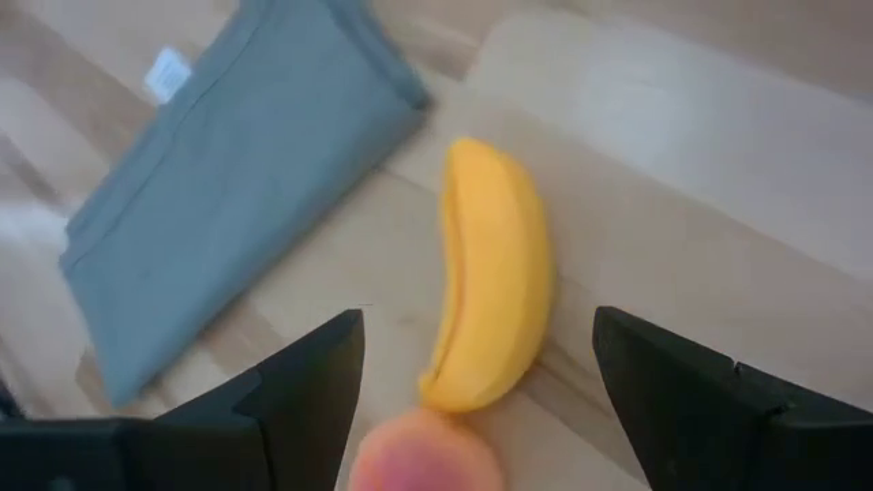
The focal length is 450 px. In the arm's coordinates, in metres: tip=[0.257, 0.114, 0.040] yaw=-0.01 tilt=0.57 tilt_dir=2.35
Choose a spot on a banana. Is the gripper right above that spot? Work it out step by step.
Banana: at (495, 232)
Where the gripper would land: (511, 312)
Error right in the image ≈ -0.004 m
Error up in the image ≈ 0.024 m
Image right, in the arm's axes = (cos(yaw), sin(yaw)) = (cos(-0.01), sin(-0.01)) = (1.000, -0.010)
Image up, in the arm's axes = (-sin(yaw), cos(yaw)) = (0.010, 1.000)
Move = error right × image right + error up × image up = -0.004 × (1.000, -0.010) + 0.024 × (0.010, 1.000) = (-0.004, 0.024) m
New position = tip + move = (0.257, 0.114) + (-0.004, 0.024) = (0.253, 0.138) m
Length of the move = √((-0.004)² + 0.024²) = 0.024 m
Lined up (within 0.02 m)? 0.024 ≥ 0.02, so no
